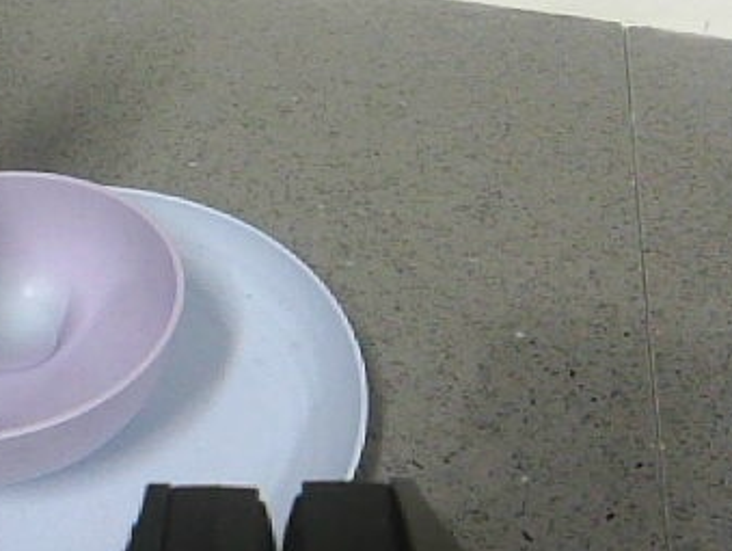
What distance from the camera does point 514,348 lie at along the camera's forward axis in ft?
1.456

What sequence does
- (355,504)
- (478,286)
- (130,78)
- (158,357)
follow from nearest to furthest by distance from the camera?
(355,504) → (158,357) → (478,286) → (130,78)

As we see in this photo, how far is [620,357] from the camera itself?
17.63 inches

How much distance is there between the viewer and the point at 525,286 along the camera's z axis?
0.474 metres

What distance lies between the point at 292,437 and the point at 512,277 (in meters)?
0.143

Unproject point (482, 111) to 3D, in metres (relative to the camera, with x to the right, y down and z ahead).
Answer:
(0.062, -0.088, 0.578)

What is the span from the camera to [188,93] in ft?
1.851

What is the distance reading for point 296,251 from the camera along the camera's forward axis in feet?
1.556

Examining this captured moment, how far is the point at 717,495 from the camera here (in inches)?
15.76

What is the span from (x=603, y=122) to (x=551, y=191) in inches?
2.91

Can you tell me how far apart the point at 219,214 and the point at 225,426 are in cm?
9.8

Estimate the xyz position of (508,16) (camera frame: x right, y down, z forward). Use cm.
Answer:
(8.6, -15.7, 65.9)

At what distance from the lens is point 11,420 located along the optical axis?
1.224 feet

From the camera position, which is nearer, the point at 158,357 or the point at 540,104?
the point at 158,357

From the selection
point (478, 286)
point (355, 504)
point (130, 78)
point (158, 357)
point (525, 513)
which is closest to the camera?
point (355, 504)

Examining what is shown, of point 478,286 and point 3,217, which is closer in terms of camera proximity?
point 3,217

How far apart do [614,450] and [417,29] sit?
317 mm

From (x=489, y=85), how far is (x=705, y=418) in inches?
9.51

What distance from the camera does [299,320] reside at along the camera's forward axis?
41.7cm

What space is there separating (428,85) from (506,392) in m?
0.225

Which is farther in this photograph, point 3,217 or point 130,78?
point 130,78

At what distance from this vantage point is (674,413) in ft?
1.403

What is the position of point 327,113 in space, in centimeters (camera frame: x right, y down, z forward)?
(-2.1, -8.5, 56.2)
